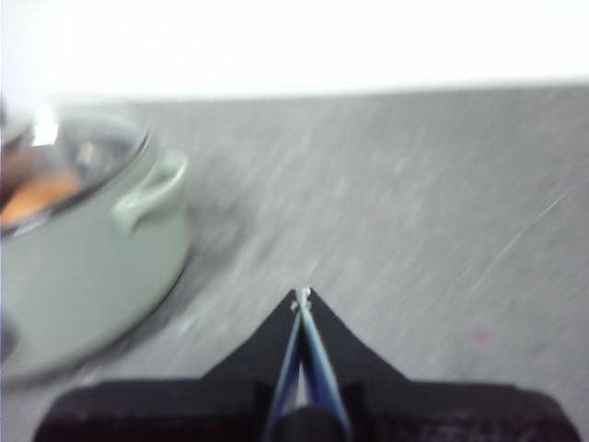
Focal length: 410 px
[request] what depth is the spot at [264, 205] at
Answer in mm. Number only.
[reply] 495
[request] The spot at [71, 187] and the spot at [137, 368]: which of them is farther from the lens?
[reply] spot at [71, 187]
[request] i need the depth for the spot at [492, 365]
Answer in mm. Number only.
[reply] 288
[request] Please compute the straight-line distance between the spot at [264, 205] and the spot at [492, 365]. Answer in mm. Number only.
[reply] 296
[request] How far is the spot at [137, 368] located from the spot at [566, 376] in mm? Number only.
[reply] 310
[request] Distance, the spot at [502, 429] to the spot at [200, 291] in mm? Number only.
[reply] 362
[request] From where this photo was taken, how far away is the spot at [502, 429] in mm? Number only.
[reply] 54
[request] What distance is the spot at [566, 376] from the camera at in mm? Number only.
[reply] 274
